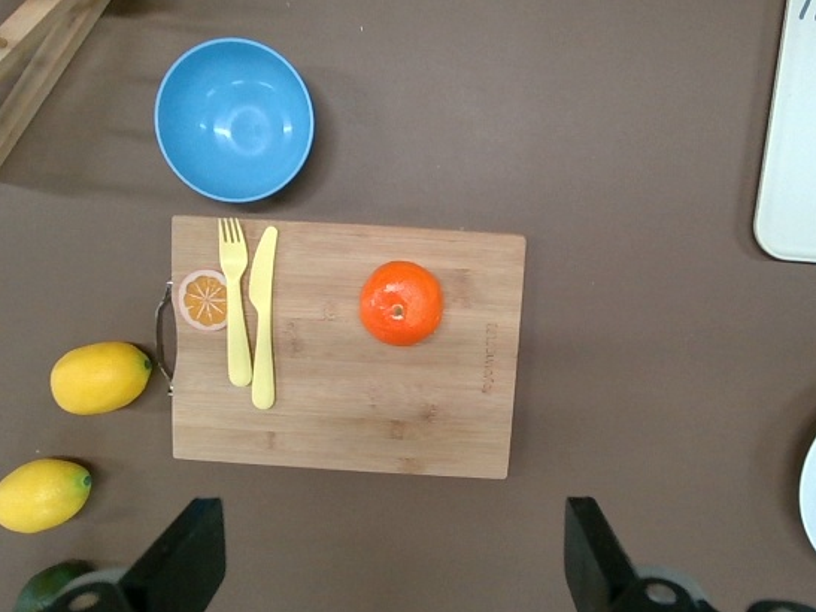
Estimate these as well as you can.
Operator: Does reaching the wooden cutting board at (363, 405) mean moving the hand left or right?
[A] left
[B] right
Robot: A
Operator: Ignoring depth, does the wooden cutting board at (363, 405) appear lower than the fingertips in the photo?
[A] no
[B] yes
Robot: A
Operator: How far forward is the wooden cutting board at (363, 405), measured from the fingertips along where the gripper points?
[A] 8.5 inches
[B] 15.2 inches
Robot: B
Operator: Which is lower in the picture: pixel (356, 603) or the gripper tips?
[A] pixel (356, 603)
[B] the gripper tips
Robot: A
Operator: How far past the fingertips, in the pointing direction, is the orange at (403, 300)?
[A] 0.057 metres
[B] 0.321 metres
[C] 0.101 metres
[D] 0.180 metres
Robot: B
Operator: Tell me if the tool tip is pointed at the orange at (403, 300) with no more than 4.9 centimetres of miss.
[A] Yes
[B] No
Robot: A
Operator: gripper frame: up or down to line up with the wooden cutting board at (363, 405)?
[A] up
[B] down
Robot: B
